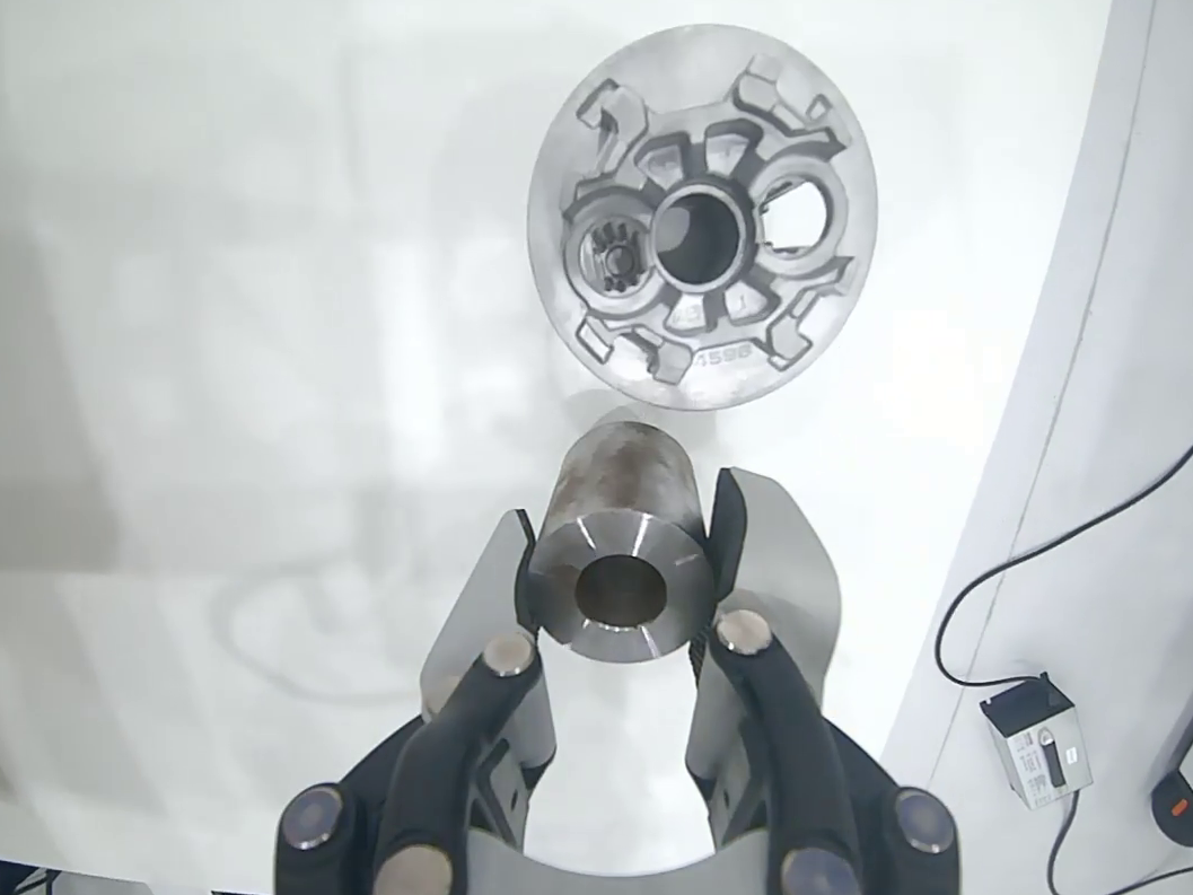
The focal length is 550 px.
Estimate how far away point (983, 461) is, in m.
0.17
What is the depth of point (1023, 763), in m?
0.89
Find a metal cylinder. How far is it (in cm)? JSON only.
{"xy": [620, 576], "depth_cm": 11.0}
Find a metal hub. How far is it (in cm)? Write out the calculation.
Pixel: (700, 203)
Edge pixels: (702, 26), (702, 407)
Size in the image = 407 - 26 = 381 px
True size ~ 6.1 cm
Distance = focal length * true size / size in the image = 550 * 6.1 / 381 = 8.8 cm
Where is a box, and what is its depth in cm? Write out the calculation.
Pixel: (1032, 720)
Edge pixels: (1000, 755), (1078, 725)
Size in the image = sqrt((1078 - 1000)**2 + (755 - 725)**2) = 84 px
True size ~ 14.0 cm
Distance = focal length * true size / size in the image = 550 * 14.0 / 84 = 91.7 cm
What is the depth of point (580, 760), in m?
0.21
